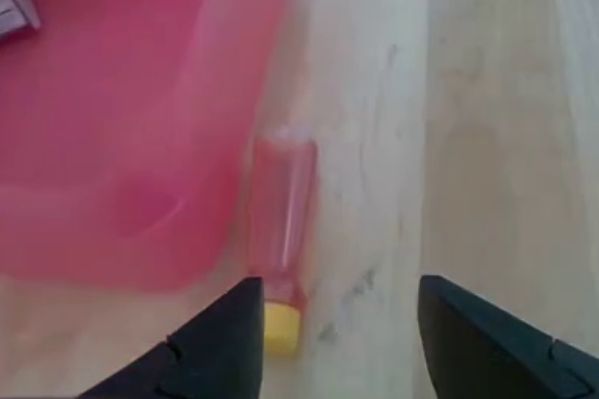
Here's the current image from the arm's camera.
offset to the yellow cap at <283, 328>, gripper frame:
Left 0.01 m, down 0.02 m, forward 0.02 m
tool tip to the small pink bottle at <283, 232>:
0.04 m
